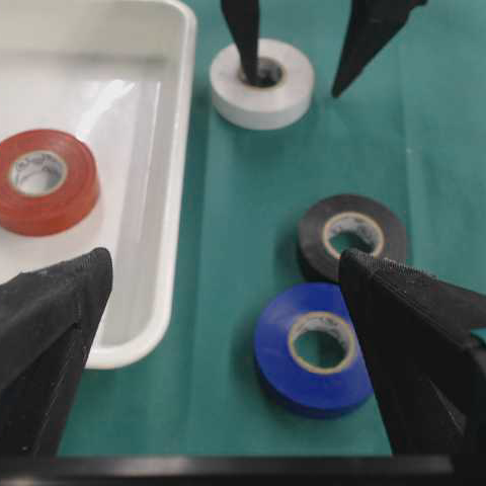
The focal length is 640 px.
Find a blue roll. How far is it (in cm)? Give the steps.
Pixel: (314, 392)
Edge pixels: (287, 290), (327, 416)
Apparent size = sqrt((327 - 287)^2 + (416 - 290)^2) = 132 px
Actual size: about 7.3 cm
Depth = focal length * actual size / apparent size = 640 * 7.3 / 132 = 35.4 cm
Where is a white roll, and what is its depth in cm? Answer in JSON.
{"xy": [255, 108], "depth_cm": 45.2}
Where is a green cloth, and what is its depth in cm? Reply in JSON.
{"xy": [435, 132], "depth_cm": 46.7}
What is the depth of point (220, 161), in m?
0.449
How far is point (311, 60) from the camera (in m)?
0.506
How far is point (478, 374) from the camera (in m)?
0.092
